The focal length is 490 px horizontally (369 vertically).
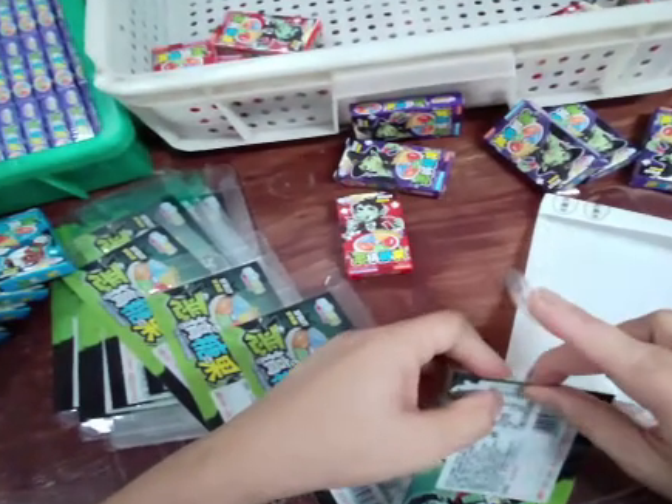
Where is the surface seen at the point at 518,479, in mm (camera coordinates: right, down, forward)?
(94, 157, 239)

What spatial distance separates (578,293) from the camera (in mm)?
308

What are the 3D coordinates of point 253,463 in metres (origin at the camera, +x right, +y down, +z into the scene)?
(-0.029, 0.100, 0.175)

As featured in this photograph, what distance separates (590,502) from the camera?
0.28 m

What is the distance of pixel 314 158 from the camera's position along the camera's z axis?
0.41m

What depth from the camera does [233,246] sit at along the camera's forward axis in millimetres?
378

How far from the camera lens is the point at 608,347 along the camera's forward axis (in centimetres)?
16.3

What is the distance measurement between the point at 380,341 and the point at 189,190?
0.863 feet

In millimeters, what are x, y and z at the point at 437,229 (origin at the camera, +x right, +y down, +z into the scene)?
(77, -22, 364)

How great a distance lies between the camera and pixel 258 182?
40.3 cm

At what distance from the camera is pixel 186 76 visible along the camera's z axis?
0.32 meters

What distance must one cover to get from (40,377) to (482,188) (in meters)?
0.37

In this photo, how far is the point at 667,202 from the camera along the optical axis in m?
0.35

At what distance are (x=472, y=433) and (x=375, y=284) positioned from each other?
173 mm

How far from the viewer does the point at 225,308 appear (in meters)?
0.36

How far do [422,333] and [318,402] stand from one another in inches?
2.29
